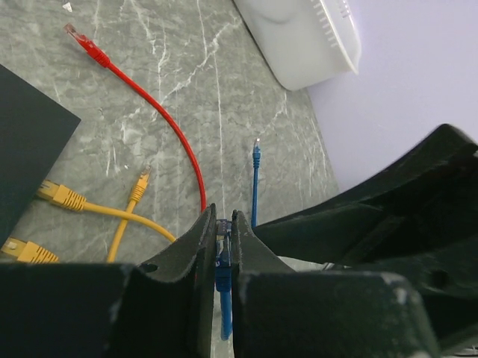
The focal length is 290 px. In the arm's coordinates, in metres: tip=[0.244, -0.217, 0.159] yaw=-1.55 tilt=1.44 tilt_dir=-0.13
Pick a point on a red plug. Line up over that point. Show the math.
Red plug: at (87, 44)
Spot straight below the gripper: (87, 255)
Gap right in the picture ≈ -0.061 m
Gap up in the picture ≈ 0.166 m
Picture right, in the arm's axes = (cos(yaw), sin(yaw)) = (cos(-1.55), sin(-1.55)) = (0.021, -1.000)
Picture up, in the arm's axes = (-sin(yaw), cos(yaw)) = (1.000, 0.021)
Move = gap right · picture right + gap up · picture up = -0.061 · (0.021, -1.000) + 0.166 · (1.000, 0.021) = (0.165, 0.064) m
Target = tip + move = (0.244, -0.217) + (0.165, 0.064) = (0.409, -0.153) m
Distance to move = √(0.165² + 0.064²) = 0.177 m
Lined up before the move (within 0.02 m)? 0.177 ≥ 0.02, so no
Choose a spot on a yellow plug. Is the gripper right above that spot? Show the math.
Yellow plug: at (30, 253)
Spot straight below the gripper: (87, 255)
Gap right in the picture ≈ -0.043 m
Gap up in the picture ≈ -0.009 m
Picture right, in the arm's axes = (cos(yaw), sin(yaw)) = (cos(-1.55), sin(-1.55)) = (0.021, -1.000)
Picture up, in the arm's axes = (-sin(yaw), cos(yaw)) = (1.000, 0.021)
Move = gap right · picture right + gap up · picture up = -0.043 · (0.021, -1.000) + (-0.009) · (1.000, 0.021) = (-0.010, 0.043) m
Target = tip + move = (0.244, -0.217) + (-0.010, 0.043) = (0.234, -0.174) m
Distance to move = √((-0.010)² + 0.043²) = 0.044 m
Lined up (within 0.02 m)? 0.044 ≥ 0.02, so no
